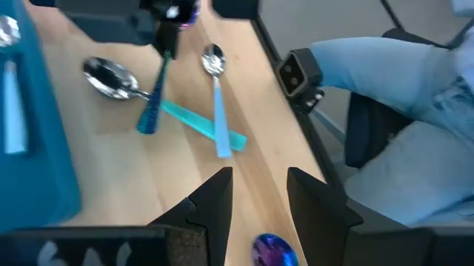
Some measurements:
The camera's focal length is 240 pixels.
Q: Given the wrist camera frame, should the end effector be moved up or down to point directly at the blue tray at pixel 40,195?
A: Down.
Q: If I want the jaws centered on the spoon at pixel 212,58 vertically in the wrist view, how far up or down do I go?
A: Up 4.3 cm.
Q: left or right of the gripper, the blue tray at pixel 40,195?
A: Left.
Q: The gripper needs to line up with the spoon at pixel 212,58; what side-to-side move does that take?
A: Left 4.3 cm.
Q: How far must I push the gripper forward so the fingertips line up with the spoon at pixel 212,58?
A: 21.6 cm.
Q: How far in the gripper's pointing direction does the blue tray at pixel 40,195 lie beyond the fingertips?
A: 8.8 cm.
